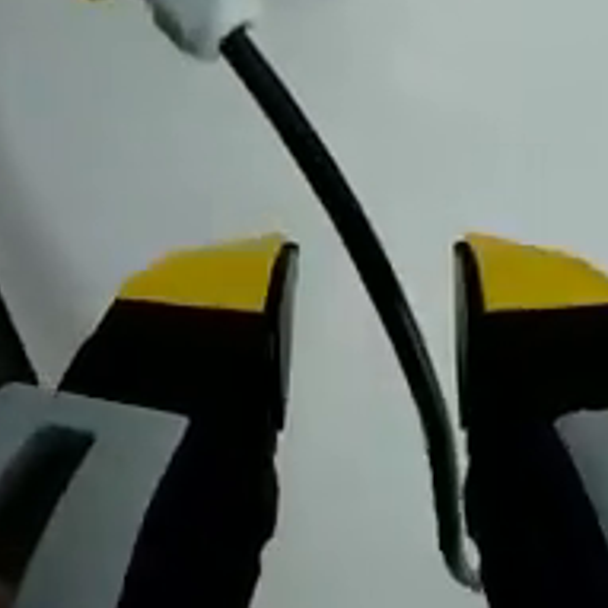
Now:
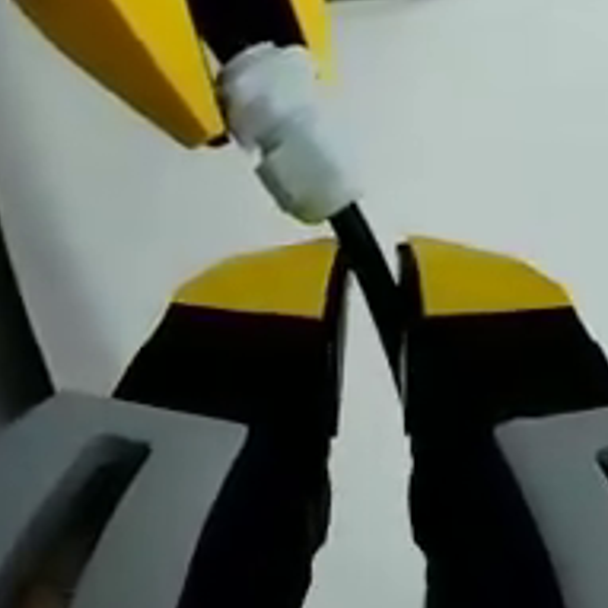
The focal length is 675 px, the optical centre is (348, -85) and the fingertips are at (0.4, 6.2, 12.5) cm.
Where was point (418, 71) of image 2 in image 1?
[367, 42]
